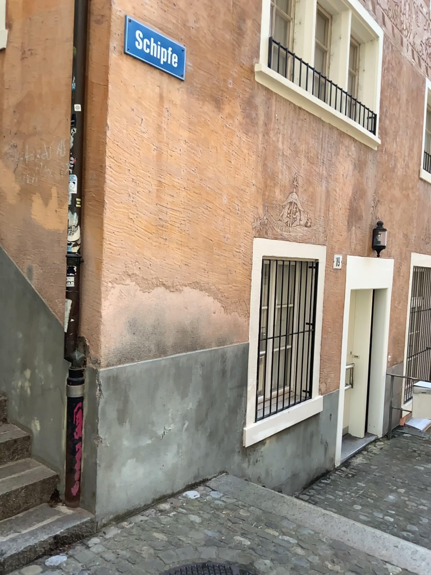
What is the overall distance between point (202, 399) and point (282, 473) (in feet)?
5.29

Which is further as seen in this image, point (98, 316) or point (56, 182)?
point (56, 182)

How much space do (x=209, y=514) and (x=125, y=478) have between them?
1.91 feet

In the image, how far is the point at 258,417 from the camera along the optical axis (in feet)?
13.9

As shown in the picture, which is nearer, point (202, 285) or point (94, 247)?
point (94, 247)

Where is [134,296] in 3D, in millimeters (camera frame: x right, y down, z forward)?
(-500, 65, 2934)

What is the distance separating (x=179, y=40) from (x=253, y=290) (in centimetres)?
192

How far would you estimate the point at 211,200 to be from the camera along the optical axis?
348cm

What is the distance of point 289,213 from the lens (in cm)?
432

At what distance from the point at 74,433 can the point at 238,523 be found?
45.2 inches

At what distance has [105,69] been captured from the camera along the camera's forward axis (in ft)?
8.79

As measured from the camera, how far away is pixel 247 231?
3.88 meters

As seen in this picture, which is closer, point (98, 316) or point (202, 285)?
point (98, 316)

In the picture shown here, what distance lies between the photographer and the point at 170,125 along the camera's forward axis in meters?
3.09

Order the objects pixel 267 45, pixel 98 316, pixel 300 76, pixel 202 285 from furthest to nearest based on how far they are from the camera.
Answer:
pixel 300 76 > pixel 267 45 > pixel 202 285 > pixel 98 316

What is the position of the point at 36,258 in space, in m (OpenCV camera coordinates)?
(-1.17, -0.18, 3.10)

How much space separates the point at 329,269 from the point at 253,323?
140cm

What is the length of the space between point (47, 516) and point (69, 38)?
2.84 m

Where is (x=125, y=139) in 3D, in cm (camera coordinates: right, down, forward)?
(-53, -85, 279)

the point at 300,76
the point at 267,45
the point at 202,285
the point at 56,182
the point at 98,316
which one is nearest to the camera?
the point at 98,316

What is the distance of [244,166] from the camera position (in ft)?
12.3

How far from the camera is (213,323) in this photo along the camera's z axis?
361 centimetres

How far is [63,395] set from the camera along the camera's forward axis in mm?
2957
